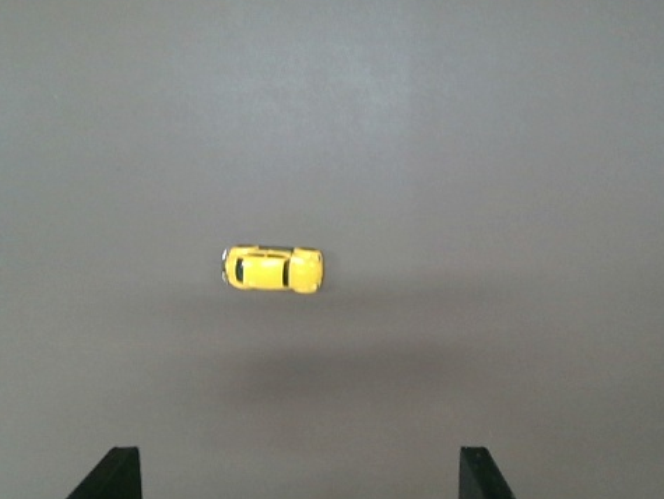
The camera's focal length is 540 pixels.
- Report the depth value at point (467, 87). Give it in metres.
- Roughly 0.570 m.
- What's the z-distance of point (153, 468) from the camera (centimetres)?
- 64.1 cm from the camera.
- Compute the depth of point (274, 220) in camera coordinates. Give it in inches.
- Around 23.5 in.
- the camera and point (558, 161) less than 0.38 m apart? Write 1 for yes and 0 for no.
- 0
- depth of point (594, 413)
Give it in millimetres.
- Roughly 621 mm.
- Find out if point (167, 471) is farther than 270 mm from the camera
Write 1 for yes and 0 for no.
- 1
